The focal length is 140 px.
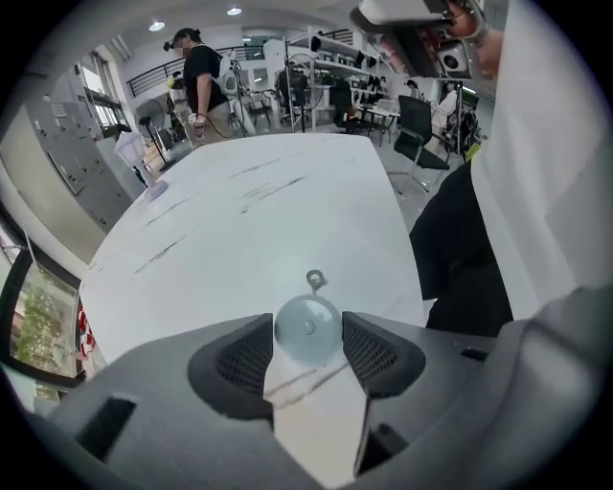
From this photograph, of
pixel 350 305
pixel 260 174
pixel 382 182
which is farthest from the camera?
pixel 260 174

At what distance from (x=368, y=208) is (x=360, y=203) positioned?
1.3 centimetres

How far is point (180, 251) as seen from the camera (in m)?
0.162

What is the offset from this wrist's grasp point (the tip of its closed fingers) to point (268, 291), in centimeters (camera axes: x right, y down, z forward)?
(-4.3, -0.9, 1.9)

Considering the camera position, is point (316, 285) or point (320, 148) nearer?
point (316, 285)

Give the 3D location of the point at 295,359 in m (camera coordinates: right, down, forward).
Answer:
(-0.007, 0.081, 0.086)

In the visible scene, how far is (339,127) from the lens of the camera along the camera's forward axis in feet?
6.841

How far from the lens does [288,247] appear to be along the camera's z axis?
15.7 centimetres

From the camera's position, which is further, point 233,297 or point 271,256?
point 271,256

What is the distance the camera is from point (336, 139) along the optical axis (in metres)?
0.373

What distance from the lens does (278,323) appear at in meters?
0.094

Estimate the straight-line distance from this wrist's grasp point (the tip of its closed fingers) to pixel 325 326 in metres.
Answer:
0.022

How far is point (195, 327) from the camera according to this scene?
10.7 cm

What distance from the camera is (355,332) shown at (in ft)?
0.247

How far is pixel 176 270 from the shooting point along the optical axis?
0.145m

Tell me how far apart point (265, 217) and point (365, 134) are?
3.217m

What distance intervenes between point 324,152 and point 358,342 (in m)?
0.364

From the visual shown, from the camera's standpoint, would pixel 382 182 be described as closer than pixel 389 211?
No

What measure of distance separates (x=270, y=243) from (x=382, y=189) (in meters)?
0.194

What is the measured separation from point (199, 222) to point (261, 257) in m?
0.132

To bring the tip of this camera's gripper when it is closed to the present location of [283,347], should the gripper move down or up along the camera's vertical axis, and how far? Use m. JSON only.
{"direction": "down", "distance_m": 0.019}

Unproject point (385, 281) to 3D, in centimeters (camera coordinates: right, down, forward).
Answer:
(7.7, 3.7, 12.8)

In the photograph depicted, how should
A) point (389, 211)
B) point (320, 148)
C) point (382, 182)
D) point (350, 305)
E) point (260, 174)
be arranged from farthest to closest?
point (320, 148) > point (260, 174) > point (382, 182) > point (389, 211) > point (350, 305)

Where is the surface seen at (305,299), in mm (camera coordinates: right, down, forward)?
(-1, 39, 98)

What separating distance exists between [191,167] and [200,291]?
1.453ft

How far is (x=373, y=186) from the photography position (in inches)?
8.63

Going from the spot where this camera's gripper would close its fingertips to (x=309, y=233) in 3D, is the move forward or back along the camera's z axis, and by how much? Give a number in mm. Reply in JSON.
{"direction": "forward", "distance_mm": 57}
